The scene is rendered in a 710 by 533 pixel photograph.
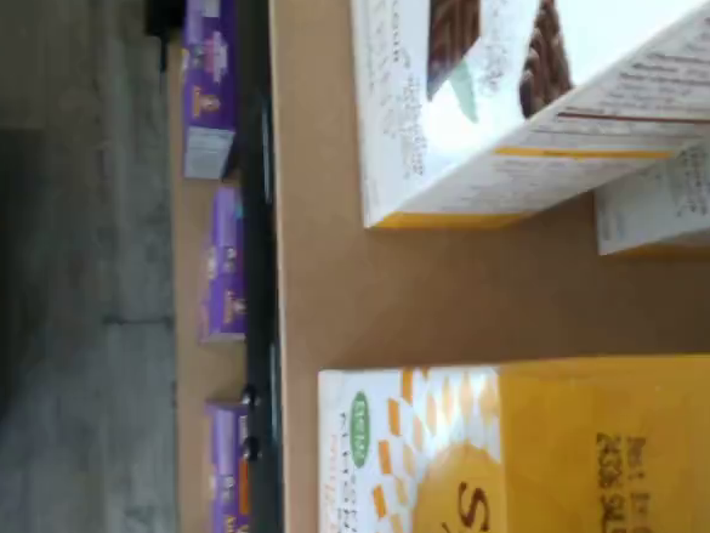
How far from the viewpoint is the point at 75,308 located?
0.915 m

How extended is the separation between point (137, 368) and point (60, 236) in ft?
0.621

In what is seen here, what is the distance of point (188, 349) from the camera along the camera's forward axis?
882mm

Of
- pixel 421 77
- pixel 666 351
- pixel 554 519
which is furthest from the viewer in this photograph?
pixel 666 351

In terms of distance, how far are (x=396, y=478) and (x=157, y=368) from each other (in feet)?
2.689

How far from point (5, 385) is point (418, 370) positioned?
2.803 ft

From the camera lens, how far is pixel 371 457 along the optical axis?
0.575 ft

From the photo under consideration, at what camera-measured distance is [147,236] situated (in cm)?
95.3

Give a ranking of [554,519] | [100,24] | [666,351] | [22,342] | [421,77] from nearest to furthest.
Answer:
[554,519], [421,77], [666,351], [22,342], [100,24]

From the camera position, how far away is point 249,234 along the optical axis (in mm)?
291

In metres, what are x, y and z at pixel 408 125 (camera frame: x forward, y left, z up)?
(0.207, -0.015, 0.040)

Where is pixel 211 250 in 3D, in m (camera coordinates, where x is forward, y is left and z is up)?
(0.729, 0.142, 0.016)

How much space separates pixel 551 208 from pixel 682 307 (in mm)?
67

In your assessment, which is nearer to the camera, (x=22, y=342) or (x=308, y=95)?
(x=308, y=95)

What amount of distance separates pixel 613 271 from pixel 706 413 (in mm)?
164

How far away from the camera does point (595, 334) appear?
0.273 m

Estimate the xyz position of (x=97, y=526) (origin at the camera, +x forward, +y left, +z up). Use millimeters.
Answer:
(884, 308, -311)

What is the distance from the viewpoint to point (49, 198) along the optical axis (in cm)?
92.7

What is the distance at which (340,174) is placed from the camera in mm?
254

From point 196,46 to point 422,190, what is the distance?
57.7cm

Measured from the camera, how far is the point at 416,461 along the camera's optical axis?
0.145m

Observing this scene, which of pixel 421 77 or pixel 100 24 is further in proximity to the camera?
pixel 100 24

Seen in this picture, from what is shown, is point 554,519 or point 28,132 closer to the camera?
point 554,519
